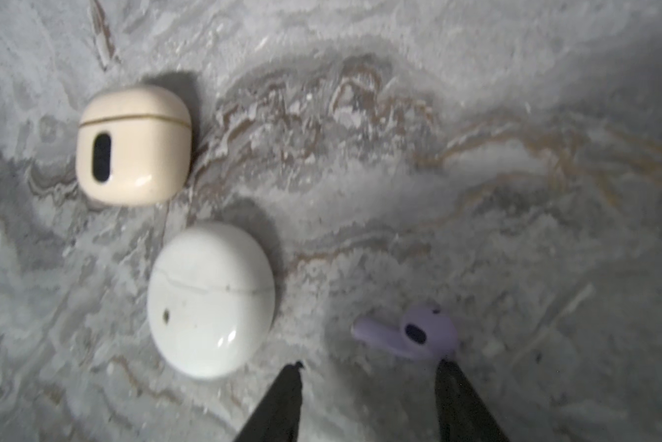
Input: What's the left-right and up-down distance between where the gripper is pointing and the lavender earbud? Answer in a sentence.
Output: The end effector points straight at the lavender earbud after shifting 0.018 m to the right and 0.005 m up.
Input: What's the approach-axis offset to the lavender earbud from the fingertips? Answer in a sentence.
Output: Looking down the gripper's axis, the fingertips are behind the lavender earbud by 0.009 m.
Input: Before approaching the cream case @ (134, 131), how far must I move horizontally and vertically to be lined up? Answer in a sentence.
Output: Pointing the fingers straight at the cream case calls for a shift of 0.087 m to the left and 0.051 m up.
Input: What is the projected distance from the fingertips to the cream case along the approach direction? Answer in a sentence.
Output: To be level with the cream case, the gripper must still advance 0.061 m.
